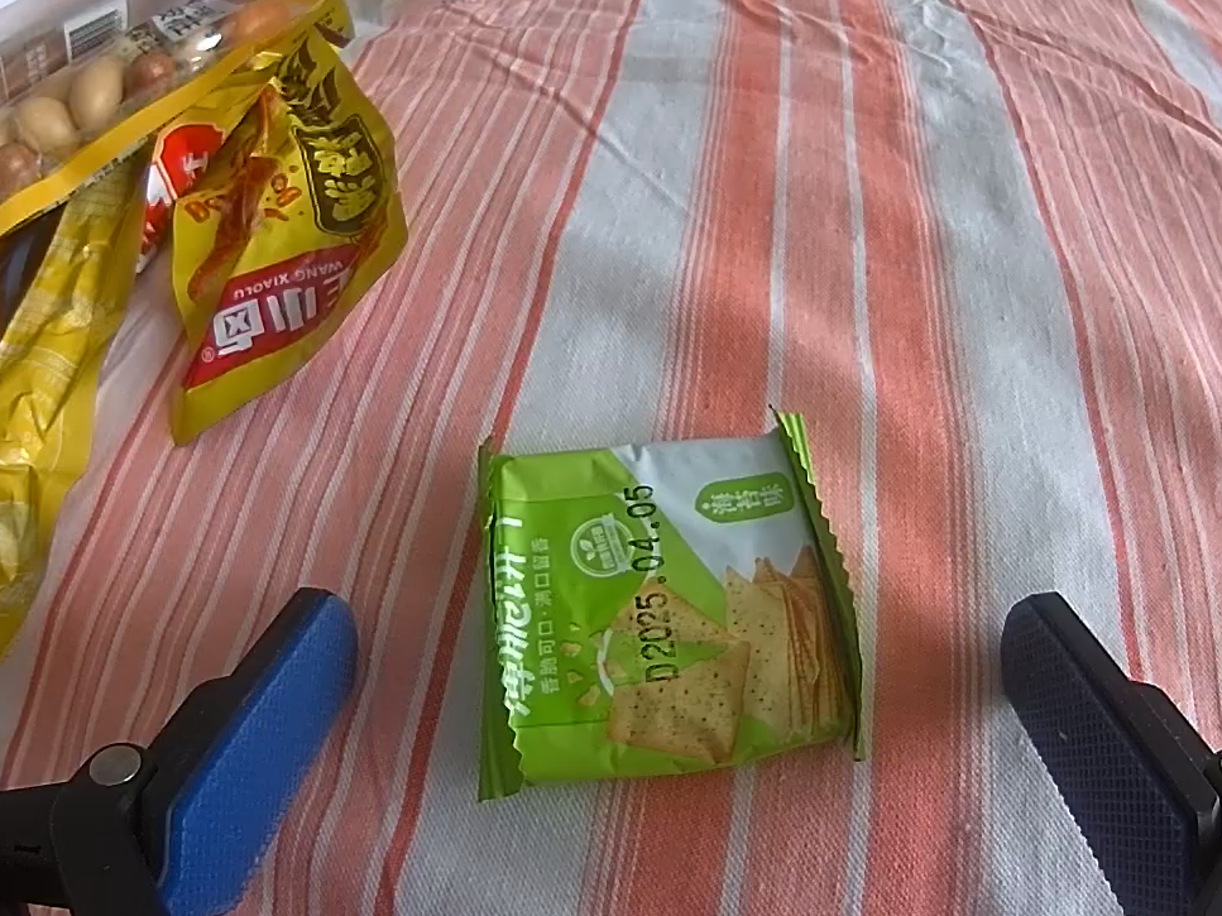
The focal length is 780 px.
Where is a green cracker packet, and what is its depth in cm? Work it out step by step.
Position in the image: (670, 588)
Opposite edges: (489, 621), (847, 583)
Size in pixels = √((847 - 489)² + (621 - 583)²) = 360 px
Actual size ≈ 5.1 cm
Depth = focal length · actual size / size in pixels = 780 · 5.1 / 360 = 11.0 cm
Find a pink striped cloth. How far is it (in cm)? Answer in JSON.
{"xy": [1148, 286], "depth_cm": 15.6}
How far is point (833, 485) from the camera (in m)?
0.13
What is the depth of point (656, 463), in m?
0.12
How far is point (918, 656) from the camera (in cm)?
11.1
